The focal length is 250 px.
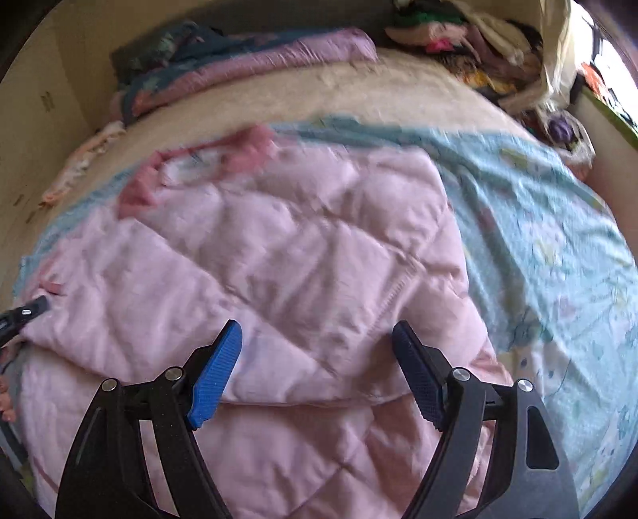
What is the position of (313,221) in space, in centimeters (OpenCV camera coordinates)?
(-0.2, -2.5, 15.2)

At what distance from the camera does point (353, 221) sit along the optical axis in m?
0.15

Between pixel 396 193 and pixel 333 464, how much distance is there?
0.17 m

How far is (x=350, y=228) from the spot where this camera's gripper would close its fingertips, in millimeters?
61

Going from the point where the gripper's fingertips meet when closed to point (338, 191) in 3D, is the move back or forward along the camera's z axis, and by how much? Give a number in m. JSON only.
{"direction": "forward", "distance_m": 0.035}

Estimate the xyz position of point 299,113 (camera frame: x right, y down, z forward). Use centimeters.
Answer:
(-3.3, -27.7, 39.9)

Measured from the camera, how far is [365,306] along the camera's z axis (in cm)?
11.8

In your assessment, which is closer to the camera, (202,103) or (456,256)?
(456,256)

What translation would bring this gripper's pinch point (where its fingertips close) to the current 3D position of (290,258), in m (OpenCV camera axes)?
(-0.017, -0.039, 0.011)

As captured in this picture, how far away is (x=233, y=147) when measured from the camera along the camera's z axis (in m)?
0.28

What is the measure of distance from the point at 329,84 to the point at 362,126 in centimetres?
35.6

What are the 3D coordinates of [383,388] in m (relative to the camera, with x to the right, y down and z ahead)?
(0.031, 0.060, 0.102)

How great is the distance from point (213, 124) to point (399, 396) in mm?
568

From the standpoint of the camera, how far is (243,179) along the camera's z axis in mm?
192

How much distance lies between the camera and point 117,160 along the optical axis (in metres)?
0.47

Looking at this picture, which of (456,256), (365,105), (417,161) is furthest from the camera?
(365,105)

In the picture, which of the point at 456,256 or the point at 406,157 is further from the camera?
the point at 406,157

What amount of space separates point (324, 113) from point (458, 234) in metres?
0.35

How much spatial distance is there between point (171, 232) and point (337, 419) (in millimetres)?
167

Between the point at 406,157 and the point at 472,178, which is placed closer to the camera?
the point at 406,157

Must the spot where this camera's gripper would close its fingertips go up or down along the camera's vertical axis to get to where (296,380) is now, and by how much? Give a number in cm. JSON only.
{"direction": "down", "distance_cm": 1.9}

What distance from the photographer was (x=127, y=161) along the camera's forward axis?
439 mm

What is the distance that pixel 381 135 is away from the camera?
288mm

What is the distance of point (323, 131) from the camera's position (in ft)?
1.03

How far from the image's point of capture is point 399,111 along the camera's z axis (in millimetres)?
381

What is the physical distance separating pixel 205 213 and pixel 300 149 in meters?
0.13

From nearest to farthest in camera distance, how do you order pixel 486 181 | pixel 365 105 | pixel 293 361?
pixel 293 361
pixel 486 181
pixel 365 105
